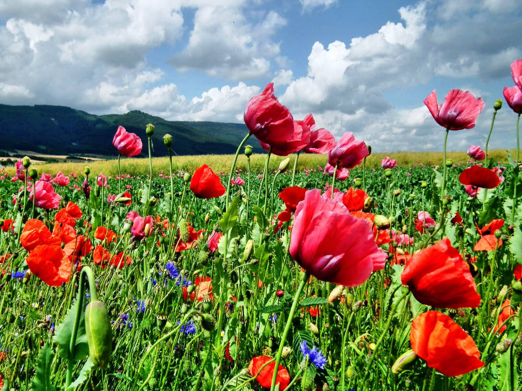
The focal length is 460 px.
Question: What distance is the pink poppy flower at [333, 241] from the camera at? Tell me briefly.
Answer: Roughly 36.5 cm from the viewpoint.

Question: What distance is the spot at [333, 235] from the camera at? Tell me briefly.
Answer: Roughly 36.2 cm from the viewpoint.

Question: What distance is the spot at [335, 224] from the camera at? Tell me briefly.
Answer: Roughly 35.8 cm from the viewpoint.

